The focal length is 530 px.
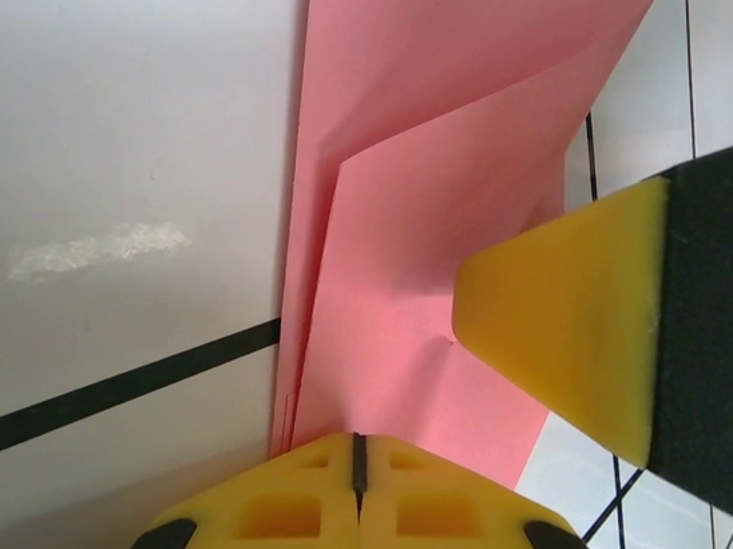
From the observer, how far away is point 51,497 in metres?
0.07

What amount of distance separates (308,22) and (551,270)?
0.06 m

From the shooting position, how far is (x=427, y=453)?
0.270 feet

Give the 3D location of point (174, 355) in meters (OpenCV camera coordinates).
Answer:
(-0.028, 0.012, 0.076)

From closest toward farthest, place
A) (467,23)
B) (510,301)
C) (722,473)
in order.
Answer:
(722,473) < (510,301) < (467,23)

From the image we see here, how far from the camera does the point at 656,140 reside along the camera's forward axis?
20.1 cm

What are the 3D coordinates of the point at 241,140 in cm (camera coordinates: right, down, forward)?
(-2.0, -2.1, 8.2)

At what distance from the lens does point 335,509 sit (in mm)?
67

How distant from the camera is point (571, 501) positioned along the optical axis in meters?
0.16

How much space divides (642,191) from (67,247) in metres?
0.07

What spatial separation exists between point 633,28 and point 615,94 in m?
0.03

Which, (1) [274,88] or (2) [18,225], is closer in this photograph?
(2) [18,225]

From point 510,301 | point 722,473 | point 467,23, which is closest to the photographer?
point 722,473

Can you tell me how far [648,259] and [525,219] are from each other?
7.5 cm

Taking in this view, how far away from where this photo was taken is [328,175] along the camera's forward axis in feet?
0.30

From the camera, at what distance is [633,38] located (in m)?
0.18

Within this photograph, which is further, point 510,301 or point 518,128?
point 518,128

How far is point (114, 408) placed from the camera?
0.230 ft

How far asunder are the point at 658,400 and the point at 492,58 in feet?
0.30

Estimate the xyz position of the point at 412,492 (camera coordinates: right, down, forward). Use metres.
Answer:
(0.006, 0.029, 0.071)

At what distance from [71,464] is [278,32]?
0.07 meters

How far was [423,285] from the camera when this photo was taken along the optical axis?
110 millimetres
